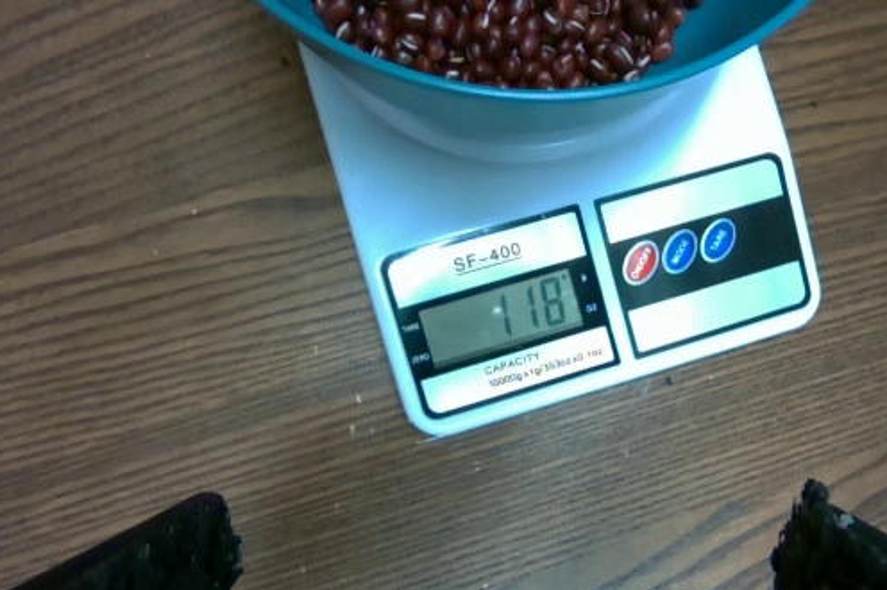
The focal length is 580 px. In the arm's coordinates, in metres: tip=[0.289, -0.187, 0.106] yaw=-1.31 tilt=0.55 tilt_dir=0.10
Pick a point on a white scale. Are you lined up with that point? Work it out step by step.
White scale: at (576, 270)
Spot straight below the gripper: (487, 443)
Error right in the image ≈ 0.028 m
Error up in the image ≈ 0.060 m
Image right, in the arm's axes = (cos(yaw), sin(yaw)) = (cos(-1.31), sin(-1.31)) = (0.258, -0.966)
Image up, in the arm's axes = (-sin(yaw), cos(yaw)) = (0.966, 0.258)
Move = error right × image right + error up × image up = 0.028 × (0.258, -0.966) + 0.060 × (0.966, 0.258) = (0.065, -0.012) m
Target = tip + move = (0.289, -0.187) + (0.065, -0.012) = (0.354, -0.199) m
Distance to move = √(0.065² + (-0.012)²) = 0.066 m
Lined up (within 0.02 m)? 0.066 ≥ 0.02, so no
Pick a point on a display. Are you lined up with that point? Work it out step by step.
Display: at (521, 311)
Spot straight below the gripper: (487, 443)
Error right in the image ≈ 0.010 m
Error up in the image ≈ 0.046 m
Image right, in the arm's axes = (cos(yaw), sin(yaw)) = (cos(-1.31), sin(-1.31)) = (0.258, -0.966)
Image up, in the arm's axes = (-sin(yaw), cos(yaw)) = (0.966, 0.258)
Move = error right × image right + error up × image up = 0.010 × (0.258, -0.966) + 0.046 × (0.966, 0.258) = (0.047, 0.002) m
Target = tip + move = (0.289, -0.187) + (0.047, 0.002) = (0.336, -0.185) m
Distance to move = √(0.047² + 0.002²) = 0.047 m
Lined up (within 0.02 m)? 0.047 ≥ 0.02, so no
